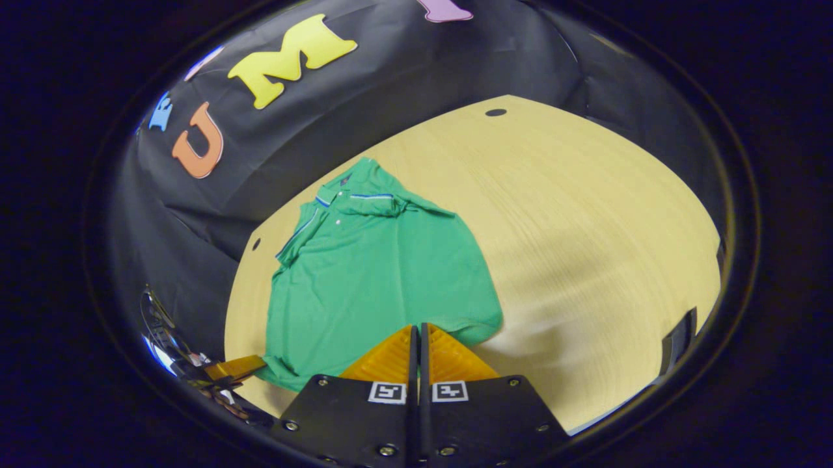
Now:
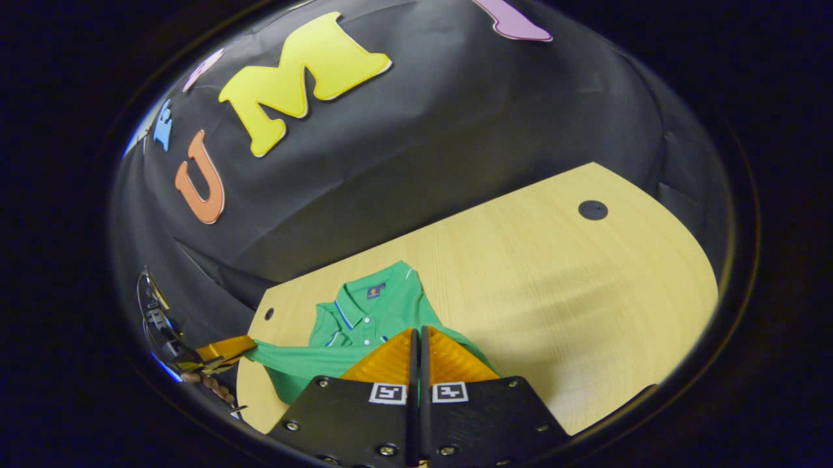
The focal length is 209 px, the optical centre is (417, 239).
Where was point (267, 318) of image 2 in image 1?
[254, 249]
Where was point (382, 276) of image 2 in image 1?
[351, 170]
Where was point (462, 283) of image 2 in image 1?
[405, 157]
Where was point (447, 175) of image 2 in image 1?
[394, 105]
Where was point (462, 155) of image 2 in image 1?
[403, 92]
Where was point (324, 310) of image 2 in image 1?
[307, 206]
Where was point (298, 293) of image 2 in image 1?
[280, 219]
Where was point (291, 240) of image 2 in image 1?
[279, 168]
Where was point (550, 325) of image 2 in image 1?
[462, 159]
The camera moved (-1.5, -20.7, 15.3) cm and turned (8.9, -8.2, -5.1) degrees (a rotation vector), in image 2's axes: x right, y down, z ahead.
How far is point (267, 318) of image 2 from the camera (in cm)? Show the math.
Same point in image 1: (254, 249)
Lens distortion: too large to triangulate
Estimated depth: about 48.7 cm
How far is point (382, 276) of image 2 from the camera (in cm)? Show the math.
Same point in image 1: (351, 170)
Lens distortion: too large to triangulate
Estimated depth: about 38.6 cm
